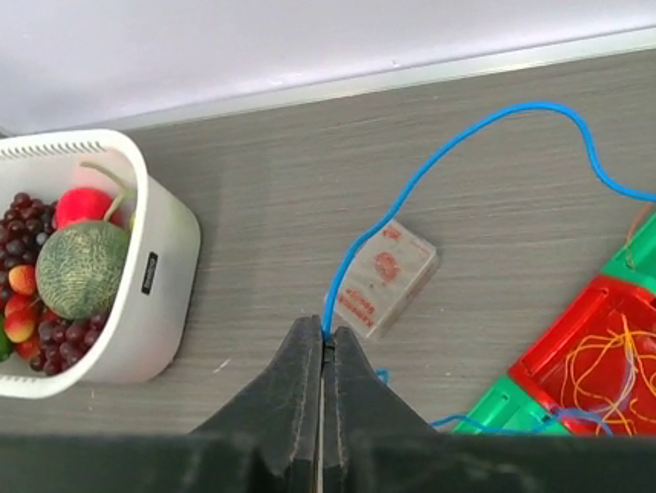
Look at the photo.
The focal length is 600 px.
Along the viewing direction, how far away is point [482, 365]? 22.1 in
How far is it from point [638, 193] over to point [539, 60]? 7.4 in
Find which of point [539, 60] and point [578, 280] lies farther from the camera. point [539, 60]
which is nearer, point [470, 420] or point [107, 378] point [470, 420]
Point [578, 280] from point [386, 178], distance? 9.1 in
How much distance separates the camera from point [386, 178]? 26.4 in
